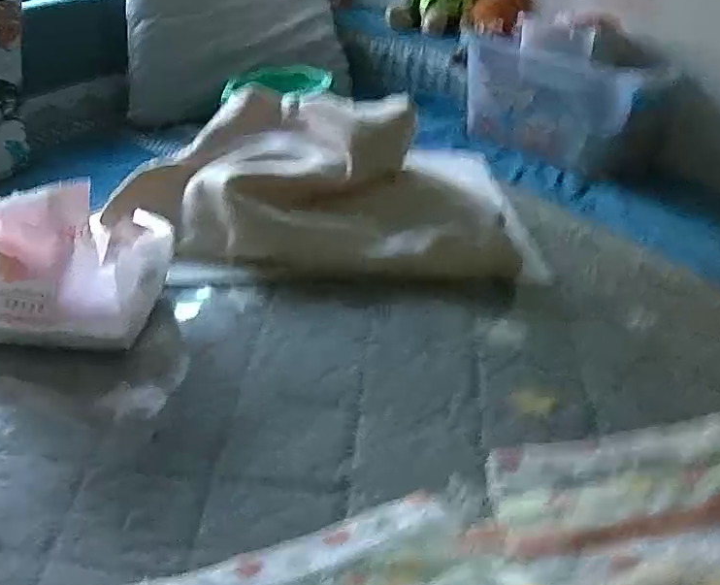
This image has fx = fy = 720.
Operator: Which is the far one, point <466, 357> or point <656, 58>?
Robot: Point <656, 58>
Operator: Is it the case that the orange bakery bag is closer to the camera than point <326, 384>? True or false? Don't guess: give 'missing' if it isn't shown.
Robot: missing
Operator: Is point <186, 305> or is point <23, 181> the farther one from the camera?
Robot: Point <23, 181>
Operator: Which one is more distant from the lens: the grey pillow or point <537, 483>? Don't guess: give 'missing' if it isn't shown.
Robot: The grey pillow
